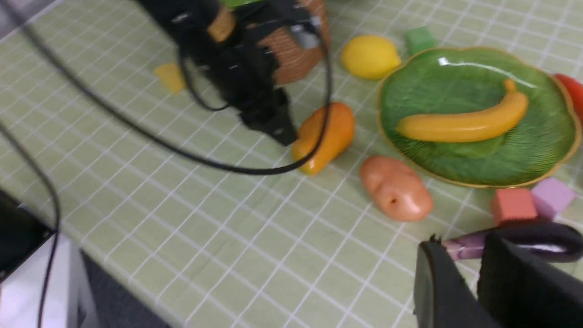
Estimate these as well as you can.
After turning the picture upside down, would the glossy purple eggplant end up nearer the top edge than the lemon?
yes

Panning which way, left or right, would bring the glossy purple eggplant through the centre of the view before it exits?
right

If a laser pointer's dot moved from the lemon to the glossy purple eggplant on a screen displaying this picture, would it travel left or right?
right

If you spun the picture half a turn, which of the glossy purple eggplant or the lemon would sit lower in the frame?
the lemon

